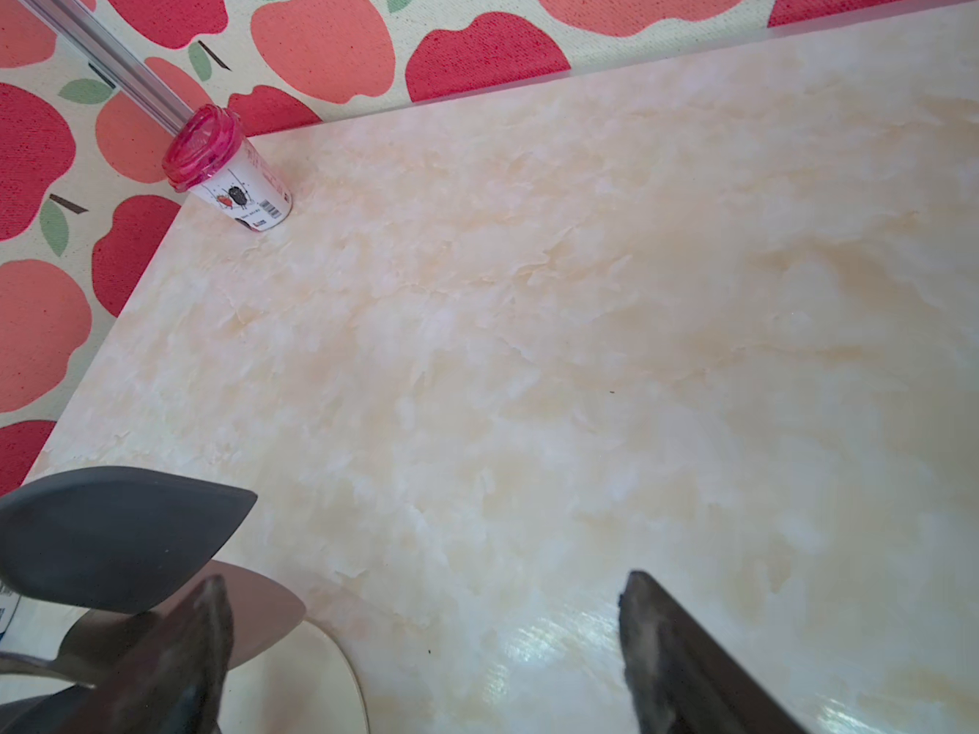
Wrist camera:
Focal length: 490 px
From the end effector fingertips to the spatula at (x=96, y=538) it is 15.1 cm.
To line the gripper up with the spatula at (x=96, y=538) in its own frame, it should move 12.1 cm left and 6.0 cm down.
